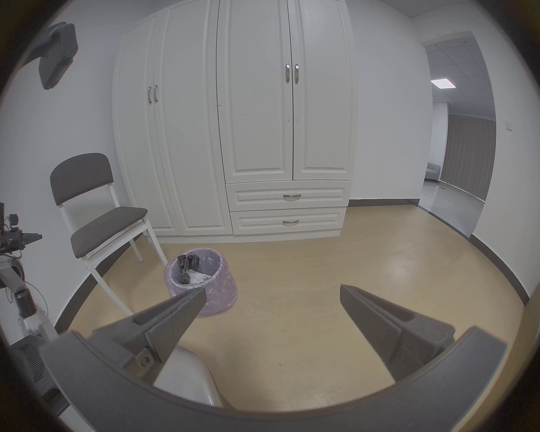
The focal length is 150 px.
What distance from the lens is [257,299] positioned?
0.65 metres

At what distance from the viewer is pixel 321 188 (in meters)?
0.88

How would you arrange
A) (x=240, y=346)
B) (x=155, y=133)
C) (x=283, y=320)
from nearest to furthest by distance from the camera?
1. (x=240, y=346)
2. (x=283, y=320)
3. (x=155, y=133)

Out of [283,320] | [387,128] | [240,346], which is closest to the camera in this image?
[240,346]

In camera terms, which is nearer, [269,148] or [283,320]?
[283,320]

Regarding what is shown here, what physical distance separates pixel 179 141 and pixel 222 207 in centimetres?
48.7

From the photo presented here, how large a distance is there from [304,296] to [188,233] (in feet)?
2.93

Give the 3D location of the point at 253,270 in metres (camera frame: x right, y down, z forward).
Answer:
(-0.095, 0.311, 0.821)

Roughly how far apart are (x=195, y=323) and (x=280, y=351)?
384mm

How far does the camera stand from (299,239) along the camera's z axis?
106.4 centimetres

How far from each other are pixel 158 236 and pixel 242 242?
70.2 centimetres

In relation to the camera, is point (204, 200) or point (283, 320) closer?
point (283, 320)

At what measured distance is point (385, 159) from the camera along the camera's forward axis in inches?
51.34

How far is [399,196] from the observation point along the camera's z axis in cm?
152.1

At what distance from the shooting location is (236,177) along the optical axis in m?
0.83

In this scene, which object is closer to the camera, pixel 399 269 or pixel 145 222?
pixel 145 222

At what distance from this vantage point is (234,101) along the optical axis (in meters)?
0.63

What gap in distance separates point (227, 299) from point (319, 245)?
721mm

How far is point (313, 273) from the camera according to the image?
0.78 meters

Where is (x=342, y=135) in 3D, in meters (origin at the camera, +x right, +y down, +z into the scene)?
(0.427, -0.475, 0.730)

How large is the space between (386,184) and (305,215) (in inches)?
51.89

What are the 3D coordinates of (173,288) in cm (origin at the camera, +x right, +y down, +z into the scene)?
(-35.7, 26.7, 44.6)

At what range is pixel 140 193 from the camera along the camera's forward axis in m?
0.82
